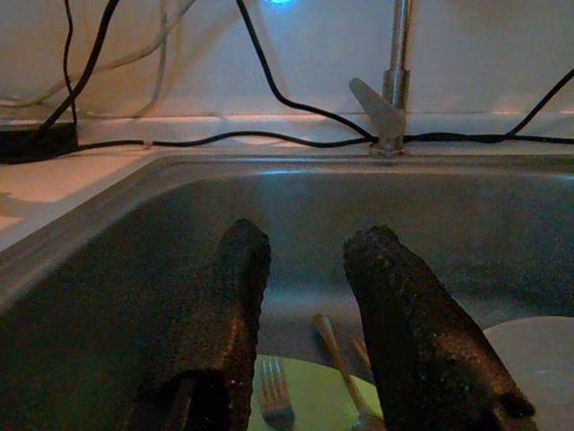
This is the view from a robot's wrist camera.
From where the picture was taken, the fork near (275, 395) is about 0.306 m away.
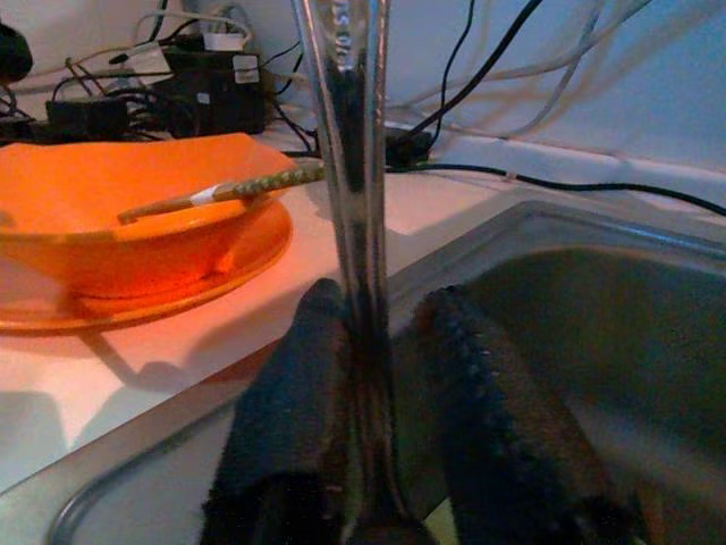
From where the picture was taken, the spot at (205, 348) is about 0.221 m away.
